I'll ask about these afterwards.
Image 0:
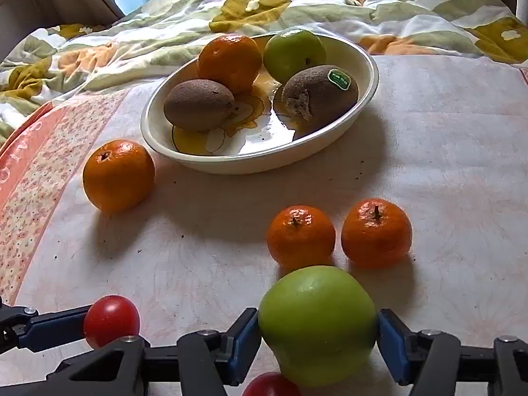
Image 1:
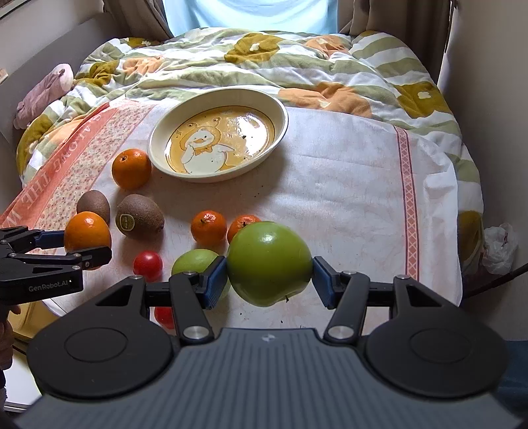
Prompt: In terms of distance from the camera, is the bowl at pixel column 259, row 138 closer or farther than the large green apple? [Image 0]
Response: Farther

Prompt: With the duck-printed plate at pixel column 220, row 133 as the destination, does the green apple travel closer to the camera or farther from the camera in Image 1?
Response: Farther

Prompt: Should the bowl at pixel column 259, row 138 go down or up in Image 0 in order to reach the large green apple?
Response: Down

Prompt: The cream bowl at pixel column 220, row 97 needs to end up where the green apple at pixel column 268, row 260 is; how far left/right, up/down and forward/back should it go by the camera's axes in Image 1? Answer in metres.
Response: 0.078 meters to the right, then 0.205 meters down, then 0.264 meters back

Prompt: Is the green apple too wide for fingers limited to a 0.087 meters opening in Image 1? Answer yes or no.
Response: No

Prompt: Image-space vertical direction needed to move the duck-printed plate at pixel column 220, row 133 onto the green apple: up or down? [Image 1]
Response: Down

